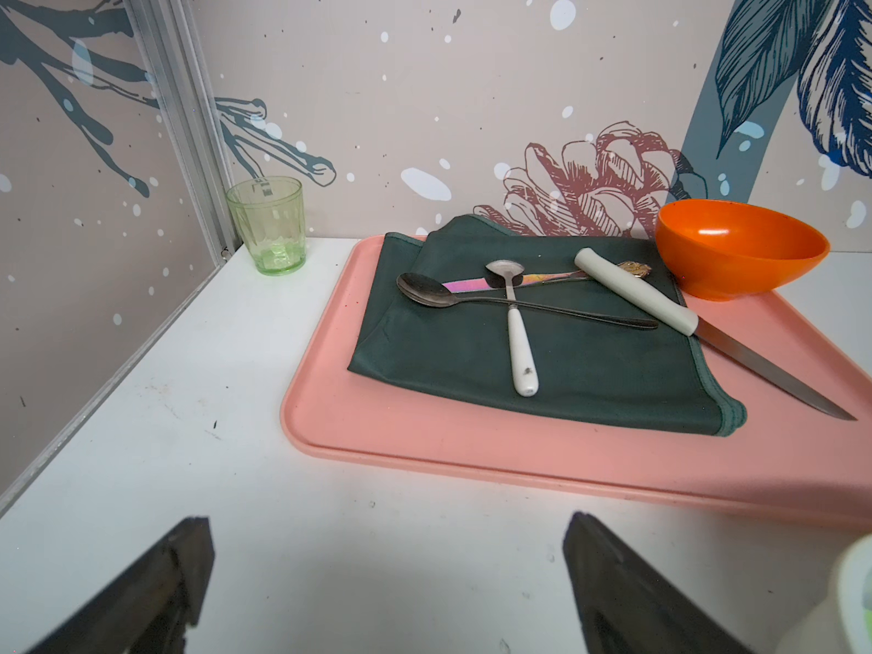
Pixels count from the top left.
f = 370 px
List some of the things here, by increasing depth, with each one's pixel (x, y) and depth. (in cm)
1. white handled spoon: [525, 381]; 24.8 cm
2. dark green cloth: [660, 379]; 25.5 cm
3. metal spoon: [424, 290]; 32.8 cm
4. orange bowl: [689, 220]; 34.7 cm

